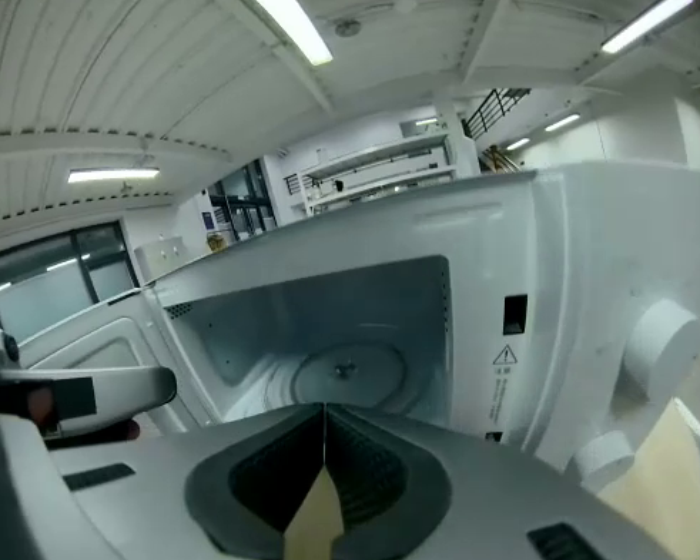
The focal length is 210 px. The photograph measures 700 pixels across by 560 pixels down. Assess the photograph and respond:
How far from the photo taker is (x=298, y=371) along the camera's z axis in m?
0.326

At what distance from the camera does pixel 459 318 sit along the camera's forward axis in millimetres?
98

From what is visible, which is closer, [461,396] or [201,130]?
[461,396]

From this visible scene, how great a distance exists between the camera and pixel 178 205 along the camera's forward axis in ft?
12.771

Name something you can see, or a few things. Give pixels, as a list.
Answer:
- glass turntable plate (338, 376)

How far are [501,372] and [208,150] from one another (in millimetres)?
4113

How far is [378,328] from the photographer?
365mm

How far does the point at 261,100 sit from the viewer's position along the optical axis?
217.5cm

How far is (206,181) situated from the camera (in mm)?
3456

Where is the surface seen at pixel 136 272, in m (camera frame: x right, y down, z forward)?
(-4.044, -0.221, 2.989)

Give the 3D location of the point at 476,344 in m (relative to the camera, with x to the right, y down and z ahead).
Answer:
(0.064, 0.031, 0.099)

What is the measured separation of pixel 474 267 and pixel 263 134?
4.076 meters

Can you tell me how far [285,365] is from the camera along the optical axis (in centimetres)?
34.3

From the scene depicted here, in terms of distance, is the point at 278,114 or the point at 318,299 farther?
the point at 278,114

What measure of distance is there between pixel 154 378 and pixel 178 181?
4882 mm

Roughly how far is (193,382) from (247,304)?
14.8cm

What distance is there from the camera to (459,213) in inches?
3.35

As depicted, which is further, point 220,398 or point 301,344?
point 301,344
